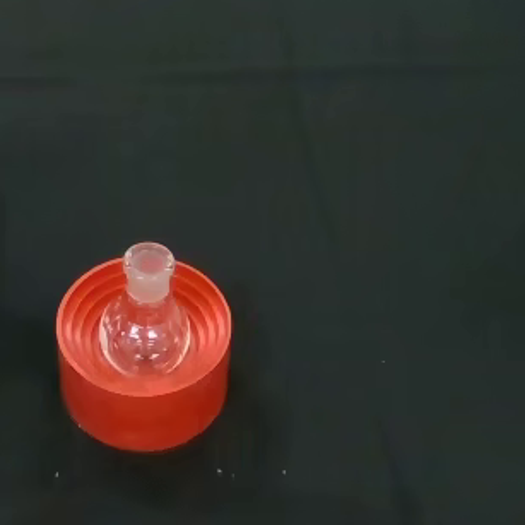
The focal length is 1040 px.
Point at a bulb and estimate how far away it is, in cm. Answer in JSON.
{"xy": [146, 327], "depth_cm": 54.8}
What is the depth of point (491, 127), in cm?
75.8
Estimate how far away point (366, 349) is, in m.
0.607
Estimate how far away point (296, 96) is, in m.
0.783
